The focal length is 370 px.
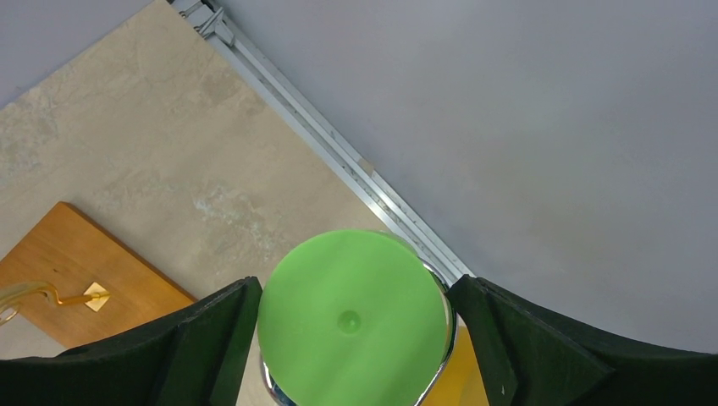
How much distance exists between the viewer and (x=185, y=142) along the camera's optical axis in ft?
1.564

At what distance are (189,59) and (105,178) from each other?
7.47 inches

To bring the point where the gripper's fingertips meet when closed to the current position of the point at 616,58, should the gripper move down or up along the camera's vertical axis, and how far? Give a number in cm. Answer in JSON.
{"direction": "up", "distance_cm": 9.6}

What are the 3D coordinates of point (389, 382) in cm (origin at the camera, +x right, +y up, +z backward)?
(0.9, -6.6, -13.7)

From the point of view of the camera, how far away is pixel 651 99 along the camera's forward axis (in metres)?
0.172

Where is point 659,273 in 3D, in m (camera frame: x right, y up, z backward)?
(0.205, -0.046, -0.253)

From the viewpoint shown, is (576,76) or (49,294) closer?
(576,76)

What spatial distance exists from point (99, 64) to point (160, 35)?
8.6 cm

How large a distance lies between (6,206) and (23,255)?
74mm

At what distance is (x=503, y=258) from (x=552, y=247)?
0.103 meters

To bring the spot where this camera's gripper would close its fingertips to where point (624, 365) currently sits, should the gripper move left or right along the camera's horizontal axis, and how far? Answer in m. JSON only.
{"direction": "right", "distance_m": 0.043}

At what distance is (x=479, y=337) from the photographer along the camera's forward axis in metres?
0.126

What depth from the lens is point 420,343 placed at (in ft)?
0.456

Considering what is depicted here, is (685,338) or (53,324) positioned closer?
(685,338)

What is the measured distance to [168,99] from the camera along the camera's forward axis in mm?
481

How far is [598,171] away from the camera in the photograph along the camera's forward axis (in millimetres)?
228

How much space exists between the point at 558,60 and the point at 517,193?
0.139 metres

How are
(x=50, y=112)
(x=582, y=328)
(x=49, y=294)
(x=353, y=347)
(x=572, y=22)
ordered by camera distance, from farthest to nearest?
(x=50, y=112), (x=49, y=294), (x=572, y=22), (x=353, y=347), (x=582, y=328)

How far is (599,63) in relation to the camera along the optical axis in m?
0.177

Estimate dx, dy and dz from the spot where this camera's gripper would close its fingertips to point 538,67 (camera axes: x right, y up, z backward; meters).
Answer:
(0.100, 0.106, -0.059)

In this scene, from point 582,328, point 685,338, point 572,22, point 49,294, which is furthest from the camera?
point 49,294

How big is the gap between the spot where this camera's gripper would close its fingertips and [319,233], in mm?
342

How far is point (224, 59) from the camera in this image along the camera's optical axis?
1.639ft

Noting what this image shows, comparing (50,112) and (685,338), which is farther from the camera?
(50,112)

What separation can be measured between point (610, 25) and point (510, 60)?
2.43 inches

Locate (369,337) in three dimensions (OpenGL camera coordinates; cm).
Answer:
(0.1, -5.0, -14.1)

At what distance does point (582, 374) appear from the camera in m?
0.068
